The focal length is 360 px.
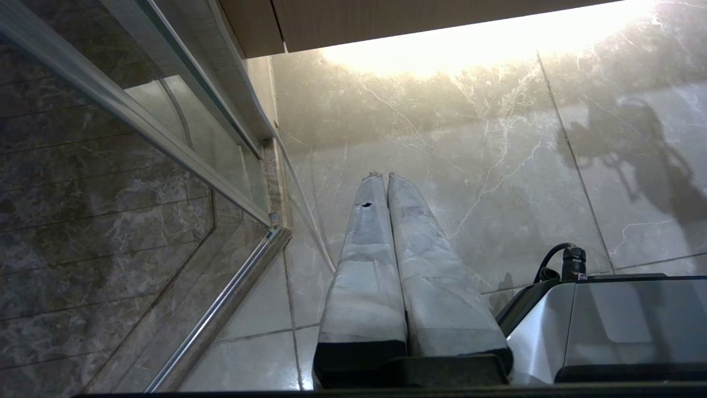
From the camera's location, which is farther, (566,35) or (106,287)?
(566,35)

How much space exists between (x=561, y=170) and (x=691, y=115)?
291 mm

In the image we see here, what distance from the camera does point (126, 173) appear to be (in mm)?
593

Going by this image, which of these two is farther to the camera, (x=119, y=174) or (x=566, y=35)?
(x=566, y=35)

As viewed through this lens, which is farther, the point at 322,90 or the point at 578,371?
the point at 322,90

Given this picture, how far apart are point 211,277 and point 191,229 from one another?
9.0cm

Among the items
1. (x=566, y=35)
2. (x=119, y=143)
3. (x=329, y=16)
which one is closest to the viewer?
(x=329, y=16)

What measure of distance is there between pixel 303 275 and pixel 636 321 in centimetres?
41.6

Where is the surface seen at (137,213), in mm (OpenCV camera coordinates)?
(-332, 14, 571)

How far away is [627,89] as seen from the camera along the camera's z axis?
0.673m

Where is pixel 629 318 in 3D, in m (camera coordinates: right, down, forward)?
(0.277, 0.111, 0.345)

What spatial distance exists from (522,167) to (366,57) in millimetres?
352

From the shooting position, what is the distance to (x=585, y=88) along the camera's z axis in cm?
67.2

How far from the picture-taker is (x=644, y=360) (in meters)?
0.336

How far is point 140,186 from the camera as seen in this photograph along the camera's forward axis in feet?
1.923

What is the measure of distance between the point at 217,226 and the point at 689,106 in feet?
2.898

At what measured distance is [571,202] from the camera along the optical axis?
1.993 feet

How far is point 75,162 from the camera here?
0.600 metres

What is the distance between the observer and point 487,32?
70.3 cm

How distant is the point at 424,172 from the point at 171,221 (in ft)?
1.388

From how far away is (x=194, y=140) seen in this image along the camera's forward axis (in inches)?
12.84

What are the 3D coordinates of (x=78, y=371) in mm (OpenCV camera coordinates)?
(-376, 234, 507)

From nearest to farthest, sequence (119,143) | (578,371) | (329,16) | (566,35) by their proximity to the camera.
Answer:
(578,371) → (329,16) → (119,143) → (566,35)
